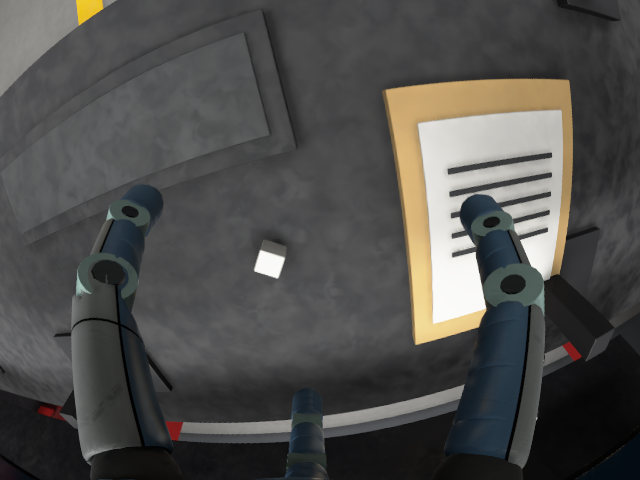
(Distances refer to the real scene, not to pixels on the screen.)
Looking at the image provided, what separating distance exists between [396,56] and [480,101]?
0.119 meters

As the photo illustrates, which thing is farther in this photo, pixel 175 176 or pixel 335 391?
pixel 335 391

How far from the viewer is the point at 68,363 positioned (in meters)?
0.544

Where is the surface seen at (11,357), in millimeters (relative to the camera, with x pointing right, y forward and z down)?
(-1067, 572, 406)

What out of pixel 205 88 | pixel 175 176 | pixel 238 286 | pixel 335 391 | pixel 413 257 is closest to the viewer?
pixel 205 88

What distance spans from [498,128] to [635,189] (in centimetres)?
44.7

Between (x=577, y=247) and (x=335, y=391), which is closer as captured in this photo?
(x=577, y=247)

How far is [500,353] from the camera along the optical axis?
53mm

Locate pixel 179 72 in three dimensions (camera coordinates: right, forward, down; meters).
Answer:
(-0.165, 0.286, -0.197)

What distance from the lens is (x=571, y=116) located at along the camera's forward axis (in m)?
0.307

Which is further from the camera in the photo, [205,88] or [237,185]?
[237,185]

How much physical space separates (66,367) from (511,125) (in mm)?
1093

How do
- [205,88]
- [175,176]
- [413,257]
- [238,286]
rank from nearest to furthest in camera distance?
[205,88], [175,176], [413,257], [238,286]

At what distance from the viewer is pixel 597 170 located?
36.0 centimetres

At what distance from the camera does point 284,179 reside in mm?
370

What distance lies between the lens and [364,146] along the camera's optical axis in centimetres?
35.4

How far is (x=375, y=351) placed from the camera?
1.644ft

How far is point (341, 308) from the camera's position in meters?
0.457

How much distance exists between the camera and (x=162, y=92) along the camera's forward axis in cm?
29.4

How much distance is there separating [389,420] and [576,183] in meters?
2.084

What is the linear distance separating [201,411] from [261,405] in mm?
163

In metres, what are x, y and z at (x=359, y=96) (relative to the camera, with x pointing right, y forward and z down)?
(0.047, 0.328, -0.172)

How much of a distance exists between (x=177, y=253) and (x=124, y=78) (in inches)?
10.34
